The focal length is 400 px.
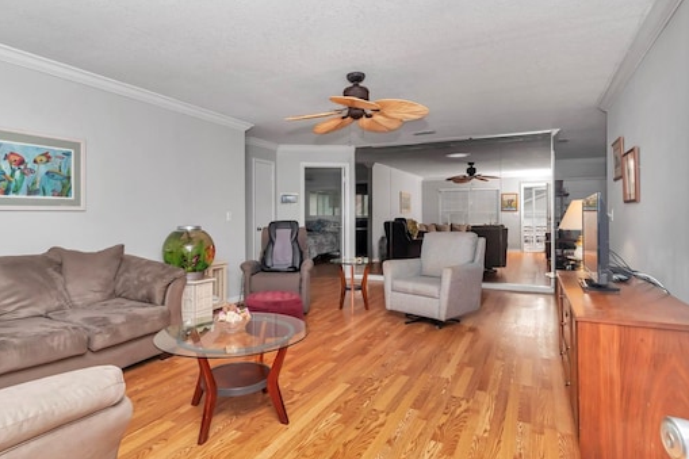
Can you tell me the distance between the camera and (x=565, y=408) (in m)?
2.51

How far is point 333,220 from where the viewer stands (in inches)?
291

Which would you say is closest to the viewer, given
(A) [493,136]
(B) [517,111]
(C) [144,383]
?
(C) [144,383]

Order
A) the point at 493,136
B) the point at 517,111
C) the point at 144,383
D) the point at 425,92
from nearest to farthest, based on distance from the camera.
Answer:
the point at 144,383, the point at 425,92, the point at 517,111, the point at 493,136

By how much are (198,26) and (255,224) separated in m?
4.21

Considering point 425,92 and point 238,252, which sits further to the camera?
point 238,252

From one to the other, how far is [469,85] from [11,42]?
12.7 feet

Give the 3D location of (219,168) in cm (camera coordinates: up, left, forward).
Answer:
(80, 162, 511)

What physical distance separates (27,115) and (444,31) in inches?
132

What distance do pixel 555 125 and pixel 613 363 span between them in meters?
4.74

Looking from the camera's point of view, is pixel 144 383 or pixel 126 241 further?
pixel 126 241

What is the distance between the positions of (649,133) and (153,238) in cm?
451

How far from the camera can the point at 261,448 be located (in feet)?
6.86

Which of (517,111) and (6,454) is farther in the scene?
(517,111)

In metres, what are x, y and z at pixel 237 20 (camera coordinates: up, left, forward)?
(1.39, 0.71, 2.55)

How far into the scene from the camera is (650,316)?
1761 millimetres

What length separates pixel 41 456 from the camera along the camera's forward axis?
1039 mm

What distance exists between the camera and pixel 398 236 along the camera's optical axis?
7.21 metres

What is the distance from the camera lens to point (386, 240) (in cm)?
740

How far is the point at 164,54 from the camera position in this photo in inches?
122

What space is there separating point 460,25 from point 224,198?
364 cm

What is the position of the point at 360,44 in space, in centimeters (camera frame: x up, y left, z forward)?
(140, -12, 290)

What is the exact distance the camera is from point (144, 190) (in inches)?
162
